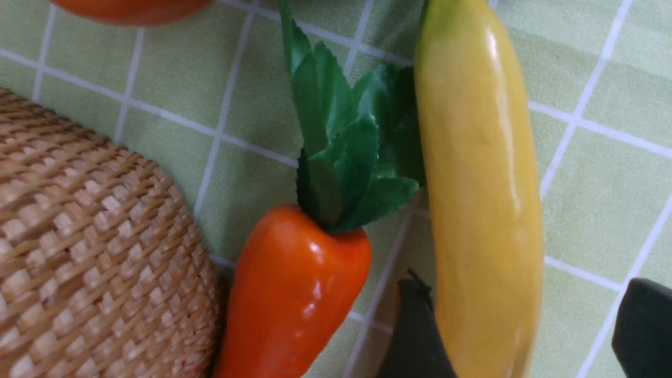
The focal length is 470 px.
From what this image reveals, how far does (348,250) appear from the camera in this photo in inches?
5.56

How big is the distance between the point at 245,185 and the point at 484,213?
9.2cm

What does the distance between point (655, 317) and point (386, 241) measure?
0.296 ft

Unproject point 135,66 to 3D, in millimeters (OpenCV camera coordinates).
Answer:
(-80, -50, 186)

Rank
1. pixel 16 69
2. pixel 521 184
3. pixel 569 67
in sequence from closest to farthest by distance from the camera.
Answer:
1. pixel 521 184
2. pixel 569 67
3. pixel 16 69

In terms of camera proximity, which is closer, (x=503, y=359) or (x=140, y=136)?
(x=503, y=359)

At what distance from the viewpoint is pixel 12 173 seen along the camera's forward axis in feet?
0.41

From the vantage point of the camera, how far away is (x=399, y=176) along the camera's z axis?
0.15 metres

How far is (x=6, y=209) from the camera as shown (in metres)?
0.11

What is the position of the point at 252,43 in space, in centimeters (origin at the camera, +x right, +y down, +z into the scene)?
(-3.2, -5.6, 17.6)

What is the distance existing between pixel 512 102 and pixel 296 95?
0.06 m

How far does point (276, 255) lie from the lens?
138 mm

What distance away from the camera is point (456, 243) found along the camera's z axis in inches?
5.24

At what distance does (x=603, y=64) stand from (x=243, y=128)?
126 millimetres

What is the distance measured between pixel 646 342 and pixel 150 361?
0.401ft

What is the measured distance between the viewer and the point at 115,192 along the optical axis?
14.4 cm

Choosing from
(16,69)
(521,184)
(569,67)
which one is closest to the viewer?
(521,184)

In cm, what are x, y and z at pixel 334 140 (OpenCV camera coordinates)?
(-0.1, -1.5, 13.4)

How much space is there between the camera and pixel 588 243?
0.16m

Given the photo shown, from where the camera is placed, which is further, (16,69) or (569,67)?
(16,69)

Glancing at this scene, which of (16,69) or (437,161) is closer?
(437,161)

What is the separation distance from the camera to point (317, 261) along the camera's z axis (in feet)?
0.45

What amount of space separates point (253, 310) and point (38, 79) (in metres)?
0.14
